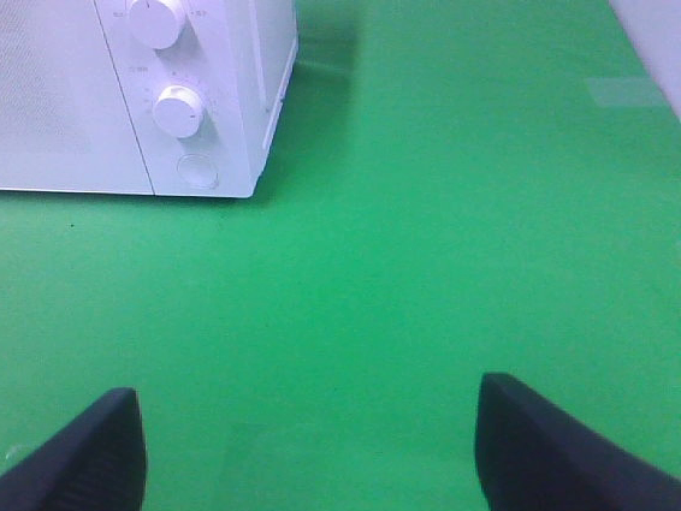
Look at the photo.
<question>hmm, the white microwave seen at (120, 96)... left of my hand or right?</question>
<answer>left</answer>
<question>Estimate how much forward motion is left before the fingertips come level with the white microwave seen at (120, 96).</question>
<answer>~0.392m</answer>
